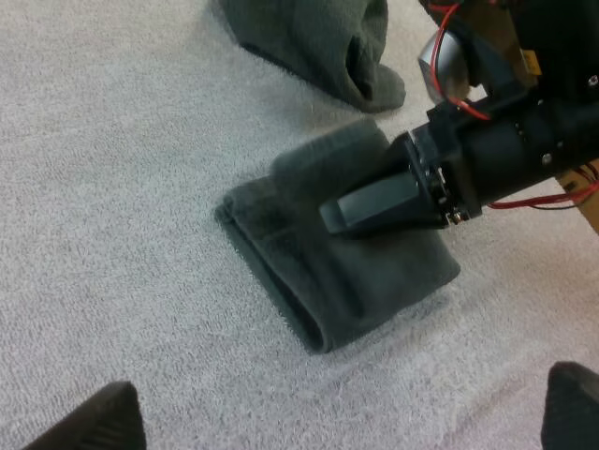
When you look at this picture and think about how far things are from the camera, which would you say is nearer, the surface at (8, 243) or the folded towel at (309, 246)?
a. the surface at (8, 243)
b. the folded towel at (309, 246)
a
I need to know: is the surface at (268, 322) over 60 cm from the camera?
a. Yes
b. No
b
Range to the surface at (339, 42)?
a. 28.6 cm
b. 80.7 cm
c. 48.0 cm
c
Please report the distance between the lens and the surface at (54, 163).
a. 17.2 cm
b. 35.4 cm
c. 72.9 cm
b
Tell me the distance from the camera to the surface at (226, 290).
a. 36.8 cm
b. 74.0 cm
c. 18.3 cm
a
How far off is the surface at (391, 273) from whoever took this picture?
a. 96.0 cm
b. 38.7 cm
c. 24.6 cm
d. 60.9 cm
b
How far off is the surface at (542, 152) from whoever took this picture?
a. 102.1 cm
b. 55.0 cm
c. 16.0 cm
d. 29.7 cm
d
